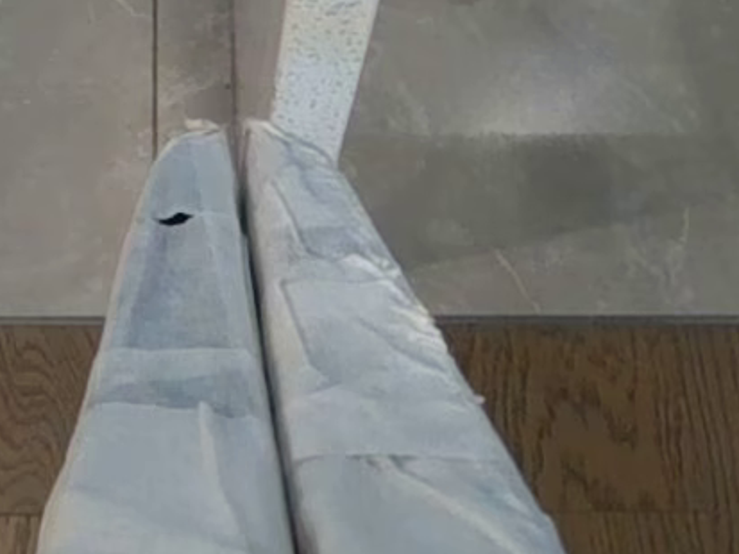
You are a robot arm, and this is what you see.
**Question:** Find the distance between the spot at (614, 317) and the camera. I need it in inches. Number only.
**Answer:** 33.5

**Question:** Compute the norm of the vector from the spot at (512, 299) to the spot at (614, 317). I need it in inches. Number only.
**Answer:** 2.7

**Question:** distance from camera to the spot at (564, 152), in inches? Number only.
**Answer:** 35.5

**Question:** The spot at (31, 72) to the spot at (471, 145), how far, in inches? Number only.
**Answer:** 13.2

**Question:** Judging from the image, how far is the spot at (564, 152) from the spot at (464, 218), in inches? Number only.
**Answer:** 3.8

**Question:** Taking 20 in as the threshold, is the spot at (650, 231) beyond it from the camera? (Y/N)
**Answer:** Y

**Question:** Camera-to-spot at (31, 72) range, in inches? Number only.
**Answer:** 33.7

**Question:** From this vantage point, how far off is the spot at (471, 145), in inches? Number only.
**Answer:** 35.0

